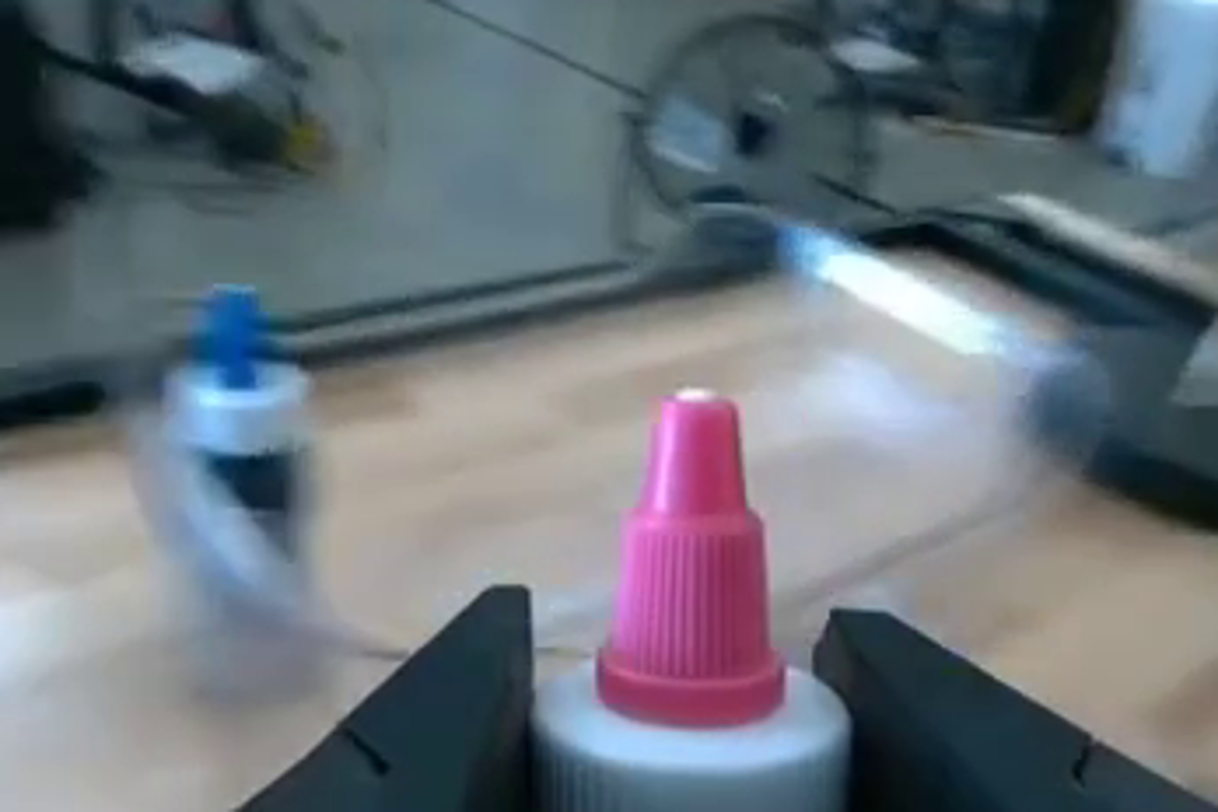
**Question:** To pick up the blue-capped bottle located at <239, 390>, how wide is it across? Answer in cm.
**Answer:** That'd be about 3.4 cm.

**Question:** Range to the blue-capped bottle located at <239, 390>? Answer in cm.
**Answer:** 28.2 cm from the camera.

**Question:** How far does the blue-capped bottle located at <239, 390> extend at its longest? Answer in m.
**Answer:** I'd say 0.054 m.

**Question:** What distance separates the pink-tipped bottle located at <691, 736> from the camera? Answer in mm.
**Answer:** It's 87 mm away.

